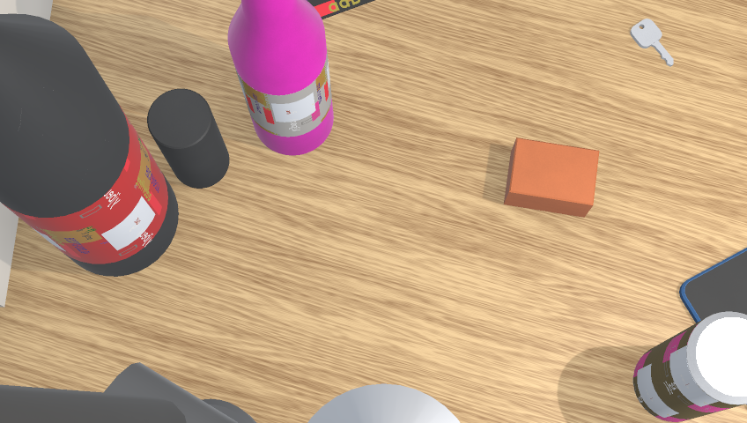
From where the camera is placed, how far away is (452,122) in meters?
0.761

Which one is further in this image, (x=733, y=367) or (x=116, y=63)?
(x=116, y=63)

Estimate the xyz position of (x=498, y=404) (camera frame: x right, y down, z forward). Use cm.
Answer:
(8.6, 13.2, 70.4)

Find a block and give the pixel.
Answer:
(551, 177)

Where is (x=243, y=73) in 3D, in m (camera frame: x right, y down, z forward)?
(-0.080, -0.085, 0.631)

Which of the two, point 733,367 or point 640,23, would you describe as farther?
point 640,23

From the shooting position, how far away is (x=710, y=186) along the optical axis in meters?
0.747

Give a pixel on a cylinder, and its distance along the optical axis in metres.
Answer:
(188, 137), 0.664 metres

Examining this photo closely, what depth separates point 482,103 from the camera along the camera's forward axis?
76.5cm

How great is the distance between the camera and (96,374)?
27.95 inches

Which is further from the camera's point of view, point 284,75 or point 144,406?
point 284,75

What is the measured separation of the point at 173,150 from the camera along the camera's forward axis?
667 millimetres

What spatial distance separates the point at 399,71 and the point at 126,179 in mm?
254

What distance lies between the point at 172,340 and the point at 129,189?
147 mm

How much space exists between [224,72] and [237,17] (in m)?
0.171

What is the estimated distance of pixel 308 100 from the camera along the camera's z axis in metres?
0.667

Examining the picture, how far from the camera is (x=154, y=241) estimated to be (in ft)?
2.301

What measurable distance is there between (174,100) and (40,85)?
187 mm

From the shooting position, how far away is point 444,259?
732 mm
